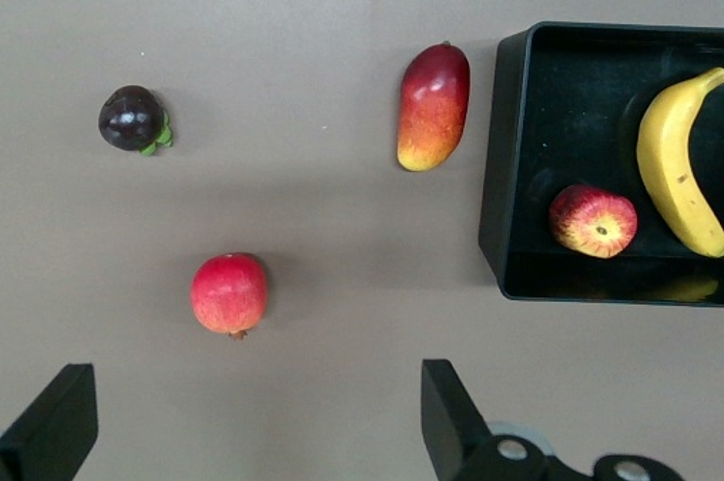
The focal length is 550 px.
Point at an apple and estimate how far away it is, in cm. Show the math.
Pixel: (592, 221)
Edge pixels: (581, 252), (603, 190)
Size in the image = sqrt((603 - 581)**2 + (252 - 190)**2) = 66 px
Real size ~ 6.1 cm
Depth = focal length * real size / size in the image = 550 * 6.1 / 66 = 50.8 cm
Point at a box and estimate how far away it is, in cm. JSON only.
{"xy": [506, 175], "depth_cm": 48.1}
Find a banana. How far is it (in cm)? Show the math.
Pixel: (680, 167)
Edge pixels: (681, 242), (682, 81)
Size in the image = sqrt((682 - 681)**2 + (242 - 81)**2) = 161 px
Real size ~ 16.3 cm
Depth = focal length * real size / size in the image = 550 * 16.3 / 161 = 55.7 cm
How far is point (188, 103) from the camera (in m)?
0.559
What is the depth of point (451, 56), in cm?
49.9
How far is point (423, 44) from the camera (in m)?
0.543
